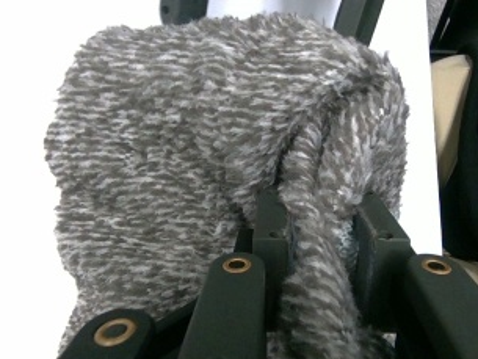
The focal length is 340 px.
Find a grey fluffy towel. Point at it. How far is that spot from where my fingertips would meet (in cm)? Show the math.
Where the fingertips would meet: at (314, 210), depth: about 11.4 cm
Grey fluffy towel: at (210, 105), depth: about 9.6 cm
Forward = object depth - fingertip depth = 9.6 - 11.4 = -1.8 cm
Right of the fingertips: about -3.1 cm
Down from the fingertips: about -3.1 cm
Straight-line distance = sqrt(forward^2 + right^2 + down^2) = sqrt((-1.8)^2 + (-3.1)^2 + (-3.1)^2) = 4.7 cm
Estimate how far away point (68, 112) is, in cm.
10.3
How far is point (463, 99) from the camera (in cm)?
30.0
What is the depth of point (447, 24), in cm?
45.0
